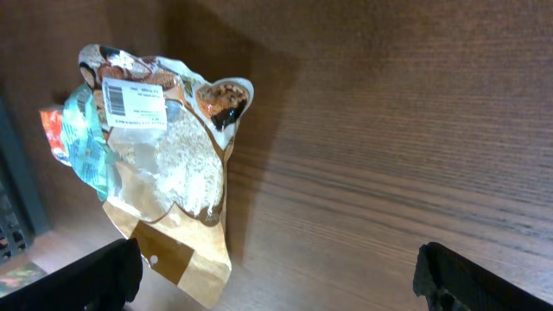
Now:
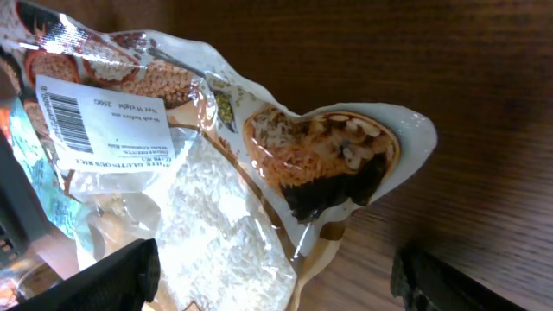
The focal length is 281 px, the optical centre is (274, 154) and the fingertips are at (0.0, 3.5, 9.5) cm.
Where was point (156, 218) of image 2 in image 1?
[154, 160]
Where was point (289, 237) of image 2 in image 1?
[216, 141]
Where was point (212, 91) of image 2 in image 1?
[183, 81]
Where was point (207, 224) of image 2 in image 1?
[182, 149]
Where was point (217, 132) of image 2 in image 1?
[185, 99]
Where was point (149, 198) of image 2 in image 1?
[151, 145]
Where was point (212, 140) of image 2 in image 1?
[184, 104]
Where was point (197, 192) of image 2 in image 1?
[177, 135]
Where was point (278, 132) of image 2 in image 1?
[209, 95]
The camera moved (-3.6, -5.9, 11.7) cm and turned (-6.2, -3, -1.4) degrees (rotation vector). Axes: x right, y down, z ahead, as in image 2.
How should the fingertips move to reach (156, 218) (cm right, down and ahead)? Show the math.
Same point in image 1: (154, 160)
Lens distortion: small
With the camera's turn undone = (154, 160) rotated by (6.2, 3, 1.4) degrees = (171, 127)
Parallax in y = 127 - 218 = -91 px
Pixels from centre = 127 - 154 = -27 px
Depth = (focal length · move down - pixels from centre · move ahead) / parallax = (281 · (-5.9) - (-27) · 11.7) / (-91) = (-1657.9 - (-315.9)) / (-91) = -1342 / (-91) = 14.7 cm
Right of the camera = (x - centre x) · depth / focal length = (156 - 274) · 14.7 / 281 = -6.2 cm
Down from the camera = (y - centre y) · depth / focal length = (218 - 154) · 14.7 / 281 = 3.3 cm
Offset = (right, down, depth) - fingertips = (-6.2, 3.3, 14.7) - (0.0, 3.5, 9.5) = (-6.2, -0.2, 5.2) cm
Between the fingers? no
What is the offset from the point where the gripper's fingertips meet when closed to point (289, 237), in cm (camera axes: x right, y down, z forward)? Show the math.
Same point in image 1: (216, 141)
Lens distortion: small
With the camera's turn undone = (216, 141) rotated by (6.2, 3, 1.4) degrees = (231, 109)
Parallax in y = 109 - 237 = -128 px
Pixels from centre = 109 - 154 = -45 px
Depth = (focal length · move down - pixels from centre · move ahead) / parallax = (281 · (-5.9) - (-45) · 11.7) / (-128) = (-1657.9 - (-526.5)) / (-128) = -1131.4 / (-128) = 8.8 cm
Right of the camera = (x - centre x) · depth / focal length = (289 - 274) · 8.8 / 281 = 0.5 cm
Down from the camera = (y - centre y) · depth / focal length = (237 - 154) · 8.8 / 281 = 2.6 cm
Offset = (right, down, depth) - fingertips = (0.5, 2.6, 8.8) - (0.0, 3.5, 9.5) = (0.5, -0.9, -0.7) cm
Between the fingers? maybe
